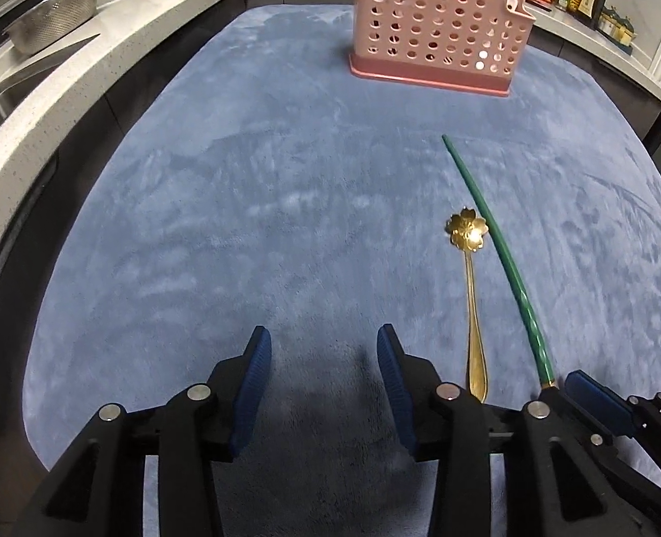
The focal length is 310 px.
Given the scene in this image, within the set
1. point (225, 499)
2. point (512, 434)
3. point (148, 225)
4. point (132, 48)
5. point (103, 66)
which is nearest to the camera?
point (512, 434)

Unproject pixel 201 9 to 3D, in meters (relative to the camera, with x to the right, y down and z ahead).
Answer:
(-0.214, -0.426, 0.353)

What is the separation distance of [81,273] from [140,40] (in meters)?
0.307

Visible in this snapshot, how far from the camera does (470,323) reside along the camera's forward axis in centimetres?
16.6

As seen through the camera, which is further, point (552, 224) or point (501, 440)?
point (552, 224)

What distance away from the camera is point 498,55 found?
234 mm

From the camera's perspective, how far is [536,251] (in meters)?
0.187

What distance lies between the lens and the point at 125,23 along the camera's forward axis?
0.278m

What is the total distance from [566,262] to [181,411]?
0.245 meters

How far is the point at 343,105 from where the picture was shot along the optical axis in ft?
0.813

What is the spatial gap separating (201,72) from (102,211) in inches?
7.87

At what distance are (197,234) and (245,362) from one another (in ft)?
0.397

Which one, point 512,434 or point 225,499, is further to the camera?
point 225,499

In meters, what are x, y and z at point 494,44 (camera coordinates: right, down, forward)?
(0.166, -0.218, 0.219)

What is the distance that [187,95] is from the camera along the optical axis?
0.854 feet

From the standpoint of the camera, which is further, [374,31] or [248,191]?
[374,31]

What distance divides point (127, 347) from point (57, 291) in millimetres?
88

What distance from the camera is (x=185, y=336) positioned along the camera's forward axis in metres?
0.159

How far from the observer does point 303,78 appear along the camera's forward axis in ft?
0.884

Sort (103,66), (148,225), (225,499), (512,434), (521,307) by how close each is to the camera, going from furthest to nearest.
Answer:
1. (103,66)
2. (148,225)
3. (521,307)
4. (225,499)
5. (512,434)

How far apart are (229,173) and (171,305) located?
0.337ft

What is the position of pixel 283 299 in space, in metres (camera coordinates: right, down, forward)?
(-0.026, 0.017, 0.170)

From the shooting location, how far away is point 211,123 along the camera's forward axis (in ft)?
0.779
